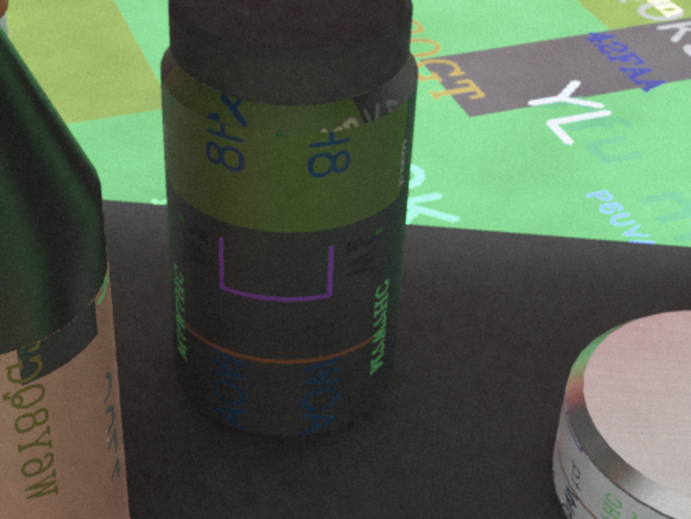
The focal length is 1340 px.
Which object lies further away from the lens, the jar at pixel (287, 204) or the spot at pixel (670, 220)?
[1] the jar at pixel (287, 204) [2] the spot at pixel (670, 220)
2
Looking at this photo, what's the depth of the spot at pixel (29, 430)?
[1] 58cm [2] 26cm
2
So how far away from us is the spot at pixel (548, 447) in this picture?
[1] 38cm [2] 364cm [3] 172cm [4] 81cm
1
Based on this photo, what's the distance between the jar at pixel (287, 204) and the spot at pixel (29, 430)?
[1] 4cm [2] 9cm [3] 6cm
2
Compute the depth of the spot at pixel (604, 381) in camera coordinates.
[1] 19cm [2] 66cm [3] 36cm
3
